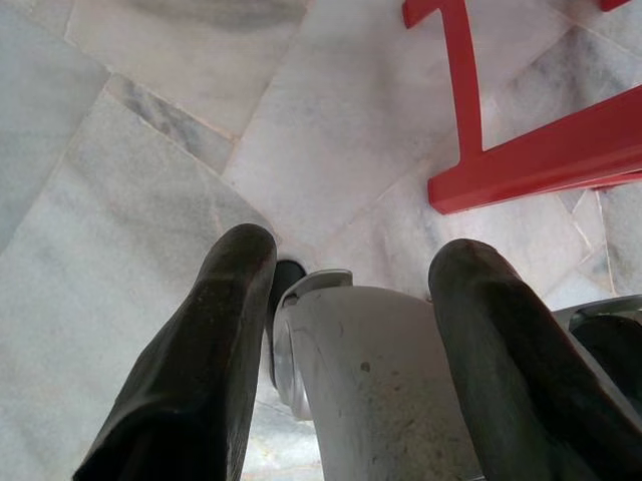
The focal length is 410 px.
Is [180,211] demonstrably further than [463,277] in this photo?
Yes

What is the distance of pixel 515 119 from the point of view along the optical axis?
65.7 cm

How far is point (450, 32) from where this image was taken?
519 millimetres

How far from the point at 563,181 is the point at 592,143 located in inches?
2.05

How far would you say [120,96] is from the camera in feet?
1.91

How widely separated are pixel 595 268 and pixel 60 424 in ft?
2.89

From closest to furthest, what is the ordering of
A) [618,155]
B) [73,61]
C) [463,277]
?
1. [463,277]
2. [618,155]
3. [73,61]

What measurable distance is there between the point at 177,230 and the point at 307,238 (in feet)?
0.63

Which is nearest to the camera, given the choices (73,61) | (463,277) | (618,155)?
(463,277)

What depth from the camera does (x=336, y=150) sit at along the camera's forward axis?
0.62 metres

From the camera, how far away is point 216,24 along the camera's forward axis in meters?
0.59

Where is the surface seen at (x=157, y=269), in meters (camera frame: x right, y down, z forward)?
(-0.244, 0.037, 0.599)

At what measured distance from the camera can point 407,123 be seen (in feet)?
2.07

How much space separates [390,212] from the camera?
0.63m

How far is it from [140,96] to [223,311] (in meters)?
0.62

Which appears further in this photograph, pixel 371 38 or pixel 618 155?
pixel 371 38

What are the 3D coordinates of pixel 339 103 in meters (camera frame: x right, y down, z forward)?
(0.023, -0.211, 0.616)

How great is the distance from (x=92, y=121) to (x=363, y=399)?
2.007 feet

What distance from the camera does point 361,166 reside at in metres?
0.62

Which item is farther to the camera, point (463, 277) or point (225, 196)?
point (225, 196)

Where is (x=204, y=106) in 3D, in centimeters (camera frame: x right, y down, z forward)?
(-17.5, -19.9, 59.4)

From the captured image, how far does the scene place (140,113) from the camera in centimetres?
58.5

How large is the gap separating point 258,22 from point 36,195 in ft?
1.32
